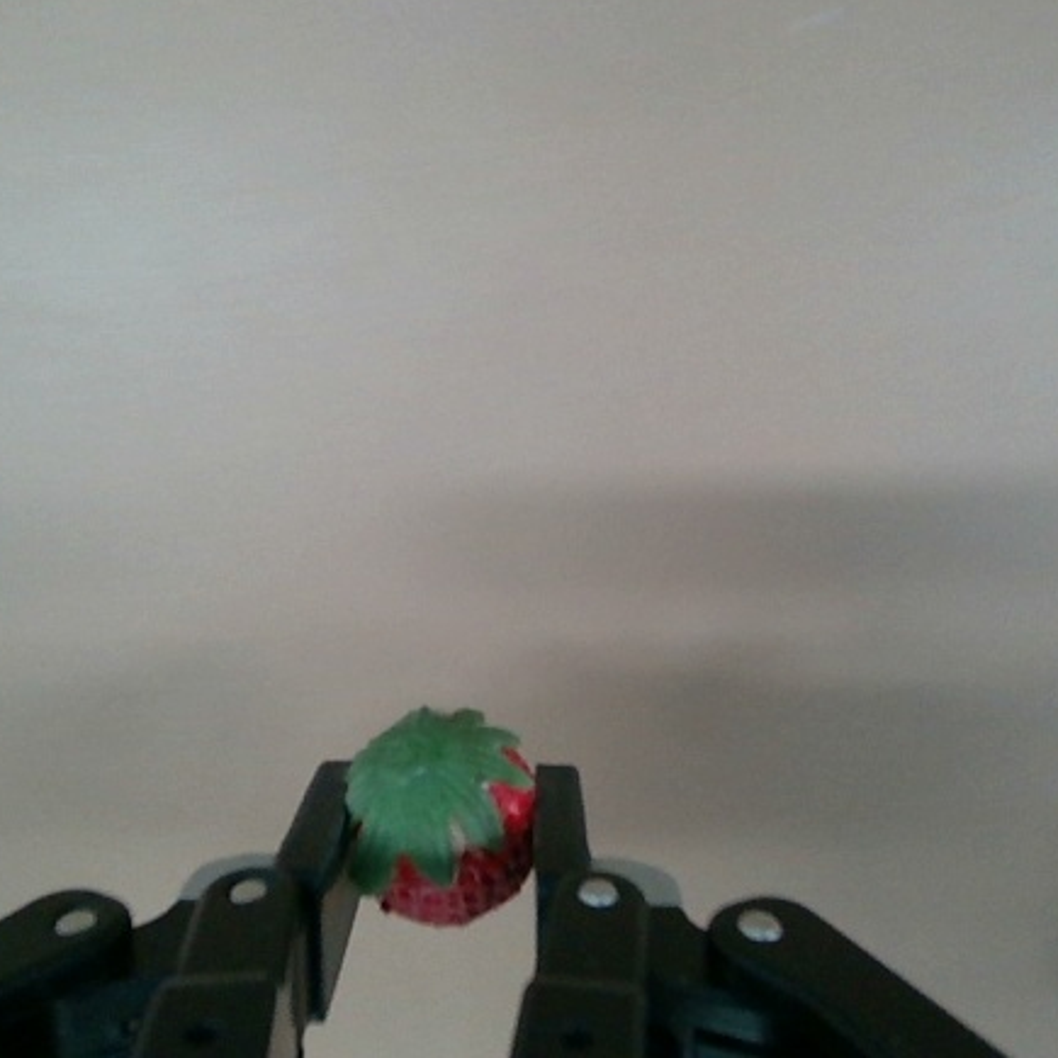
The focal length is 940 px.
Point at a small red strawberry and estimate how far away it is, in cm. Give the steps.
Location: (439, 820)
Opposite edges: (439, 711), (439, 925)
Size in the image = 925 − 711 = 214 px
Physical size ≈ 3.1 cm
Depth = focal length × physical size ÷ size in the image = 940 × 3.1 ÷ 214 = 13.6 cm
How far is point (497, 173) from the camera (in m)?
0.257
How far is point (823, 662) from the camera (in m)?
0.270
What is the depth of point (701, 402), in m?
0.263
